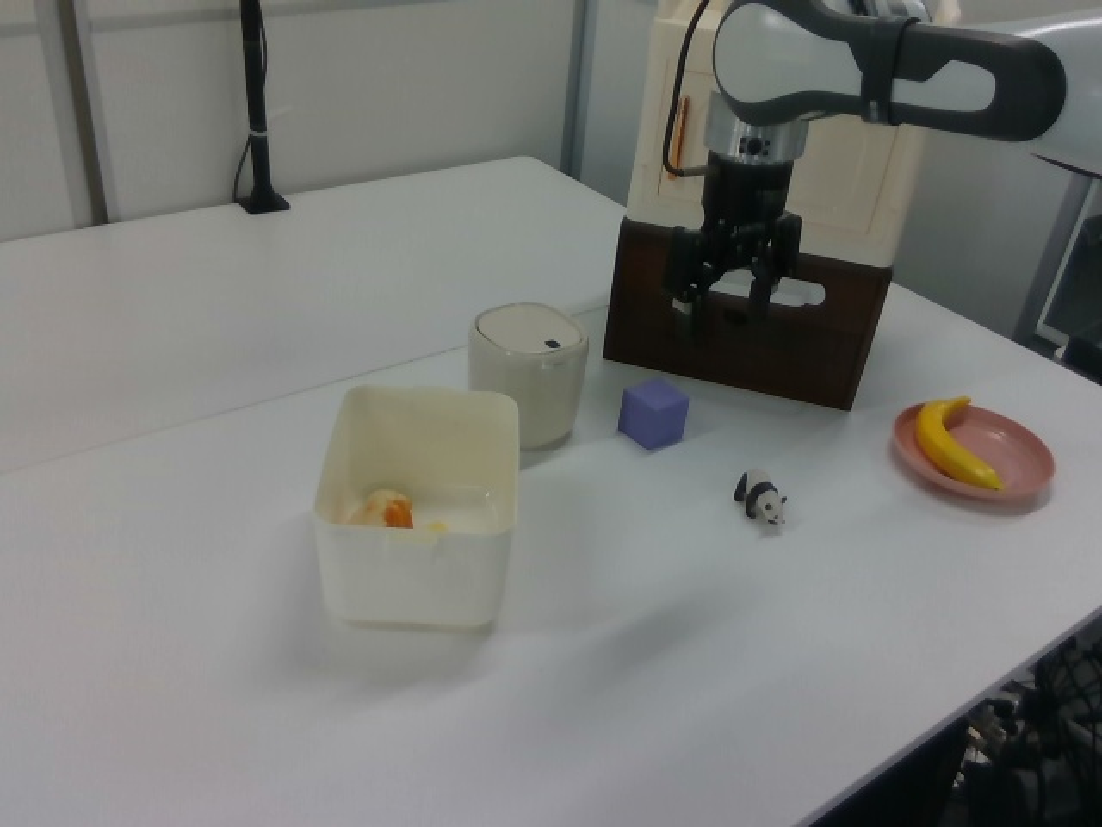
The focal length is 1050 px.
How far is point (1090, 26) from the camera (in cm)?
61.4
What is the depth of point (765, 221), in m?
0.912
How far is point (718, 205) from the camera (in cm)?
91.3
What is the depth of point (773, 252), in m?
1.004
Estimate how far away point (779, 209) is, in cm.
91.5
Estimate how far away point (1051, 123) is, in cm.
62.3
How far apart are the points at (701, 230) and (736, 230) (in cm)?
3.1
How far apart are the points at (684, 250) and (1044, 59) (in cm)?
35.2
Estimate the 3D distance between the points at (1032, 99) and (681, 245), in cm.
34.4
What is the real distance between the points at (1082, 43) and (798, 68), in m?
0.175
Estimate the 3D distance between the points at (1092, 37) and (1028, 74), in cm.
4.0
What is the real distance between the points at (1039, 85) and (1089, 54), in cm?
3.1
